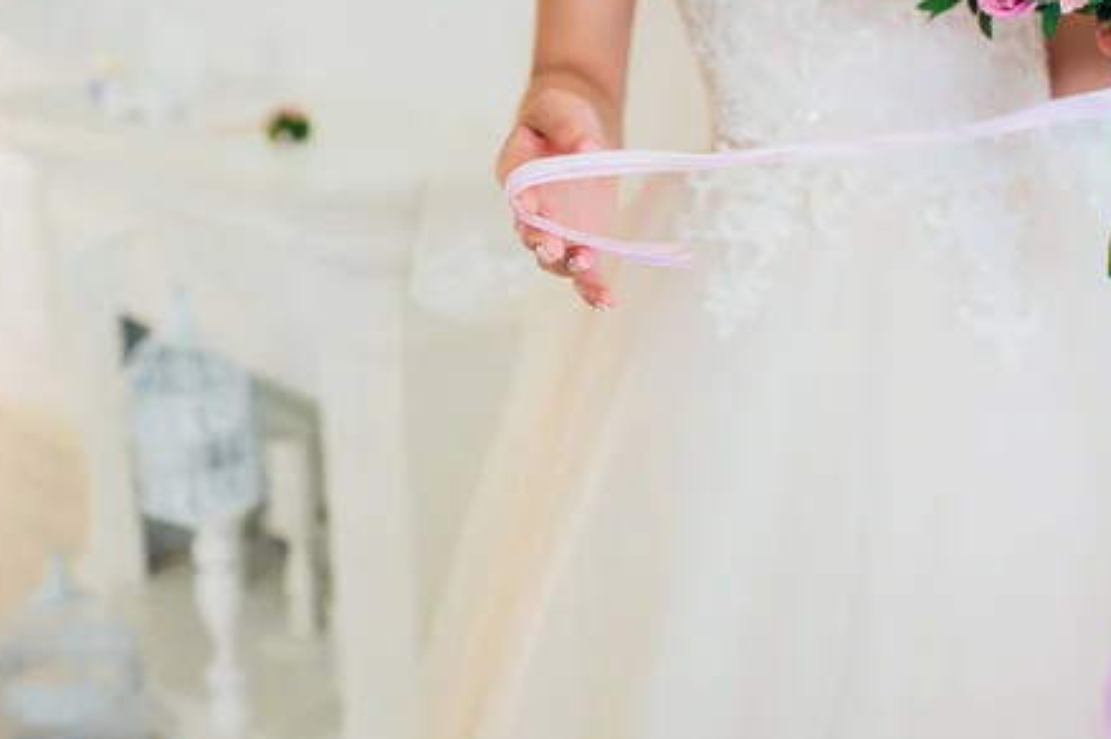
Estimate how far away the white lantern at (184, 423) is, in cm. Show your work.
Opposite edges: (176, 287), (206, 524)
Real span ≈ 29.3 cm
Span in pixels = sqrt((206 - 176)^2 + (524 - 287)^2) = 239 px
Focal length ≈ 1390 px
Distance from the camera = focal length * real span / span in pixels = 1390 * 29.3 / 239 = 170.4 cm
